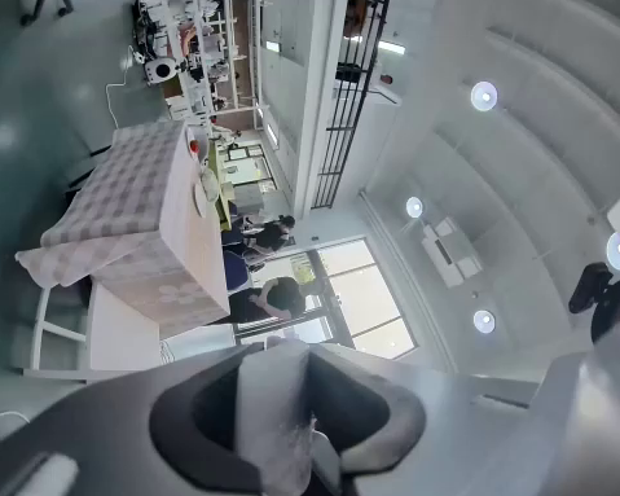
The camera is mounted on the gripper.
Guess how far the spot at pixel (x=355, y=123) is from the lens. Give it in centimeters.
377.0 centimeters

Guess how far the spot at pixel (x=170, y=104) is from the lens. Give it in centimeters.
244.2 centimeters

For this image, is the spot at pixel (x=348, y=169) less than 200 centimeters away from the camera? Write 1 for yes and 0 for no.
0

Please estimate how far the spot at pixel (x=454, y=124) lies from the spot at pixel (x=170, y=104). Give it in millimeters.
5717 millimeters

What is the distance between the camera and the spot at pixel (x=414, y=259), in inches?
190.1 inches

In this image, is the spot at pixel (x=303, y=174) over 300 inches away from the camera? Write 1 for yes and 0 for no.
0

